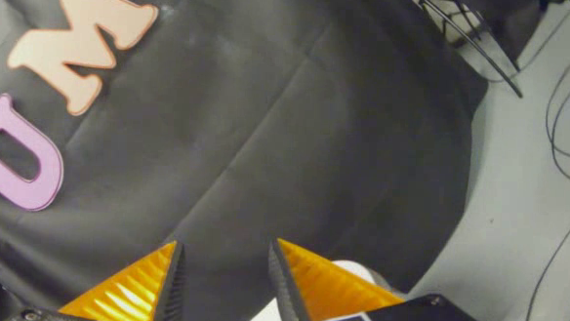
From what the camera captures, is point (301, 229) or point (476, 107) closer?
point (301, 229)

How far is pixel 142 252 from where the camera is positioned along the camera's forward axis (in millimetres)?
649

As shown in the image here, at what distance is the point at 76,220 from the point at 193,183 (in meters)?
0.331

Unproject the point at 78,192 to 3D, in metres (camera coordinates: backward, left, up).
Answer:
(-0.627, 0.475, -0.111)

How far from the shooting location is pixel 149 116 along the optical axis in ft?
2.044

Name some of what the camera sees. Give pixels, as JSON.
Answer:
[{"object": "pale floor", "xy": [523, 203]}]

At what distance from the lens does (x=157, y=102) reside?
62.2 cm

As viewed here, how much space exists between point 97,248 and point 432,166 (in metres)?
0.825

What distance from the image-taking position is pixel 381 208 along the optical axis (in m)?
0.678

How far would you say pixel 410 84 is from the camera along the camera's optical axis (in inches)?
26.70

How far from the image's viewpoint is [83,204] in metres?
0.631

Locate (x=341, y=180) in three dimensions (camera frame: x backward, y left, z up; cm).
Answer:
(-66.2, -11.9, -5.2)

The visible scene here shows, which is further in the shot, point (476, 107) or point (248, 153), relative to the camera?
point (476, 107)

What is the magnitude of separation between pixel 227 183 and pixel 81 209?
1.211ft

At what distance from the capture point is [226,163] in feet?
2.107

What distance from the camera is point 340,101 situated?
2.118 feet

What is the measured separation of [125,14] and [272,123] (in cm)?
45.6
